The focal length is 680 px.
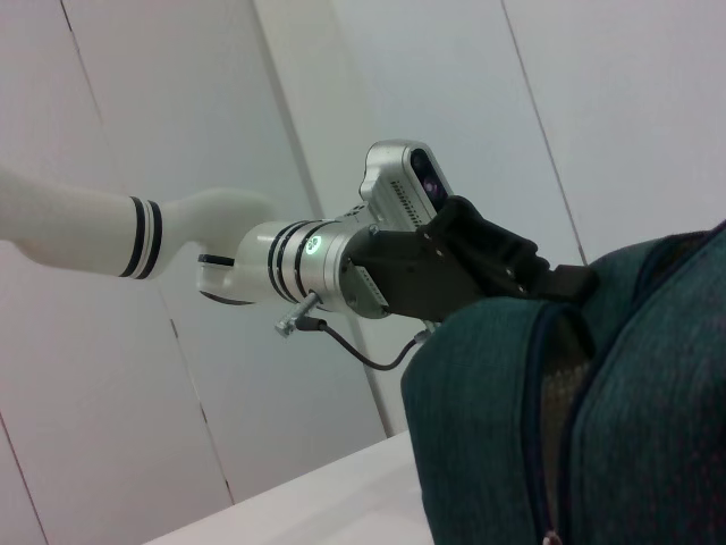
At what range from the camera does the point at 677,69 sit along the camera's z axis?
557 millimetres

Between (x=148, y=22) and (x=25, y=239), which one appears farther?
(x=148, y=22)

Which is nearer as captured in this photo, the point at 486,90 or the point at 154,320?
the point at 486,90

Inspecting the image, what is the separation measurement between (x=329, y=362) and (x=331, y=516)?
870mm

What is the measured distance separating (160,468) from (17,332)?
1.242ft

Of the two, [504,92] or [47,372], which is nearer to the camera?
[504,92]

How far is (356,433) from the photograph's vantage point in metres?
1.449

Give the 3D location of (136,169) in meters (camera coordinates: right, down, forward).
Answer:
(-0.460, -0.206, 1.360)

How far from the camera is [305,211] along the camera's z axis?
1.424 m

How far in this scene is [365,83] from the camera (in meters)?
1.037

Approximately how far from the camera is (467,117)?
825 millimetres

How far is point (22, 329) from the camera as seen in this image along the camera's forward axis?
1322 millimetres

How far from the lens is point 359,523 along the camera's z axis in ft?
1.750

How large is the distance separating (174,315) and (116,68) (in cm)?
49.4

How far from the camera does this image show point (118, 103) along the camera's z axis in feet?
4.441

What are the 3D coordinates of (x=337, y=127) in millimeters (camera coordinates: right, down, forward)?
(-58, -255, 1194)

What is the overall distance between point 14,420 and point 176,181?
55.0 cm
